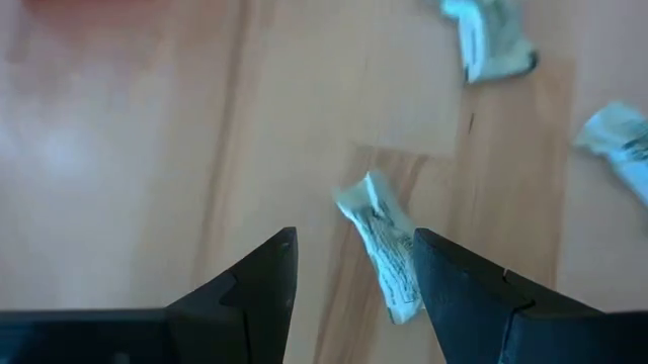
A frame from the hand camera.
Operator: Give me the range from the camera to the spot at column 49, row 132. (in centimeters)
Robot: 15.2 cm
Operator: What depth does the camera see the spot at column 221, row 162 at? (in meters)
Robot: 0.142 m
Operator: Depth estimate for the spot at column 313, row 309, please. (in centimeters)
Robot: 13.2 cm
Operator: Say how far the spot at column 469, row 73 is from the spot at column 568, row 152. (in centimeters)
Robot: 5.0 cm
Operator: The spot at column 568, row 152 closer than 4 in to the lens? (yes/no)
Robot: no
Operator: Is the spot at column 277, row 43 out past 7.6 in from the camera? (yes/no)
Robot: no
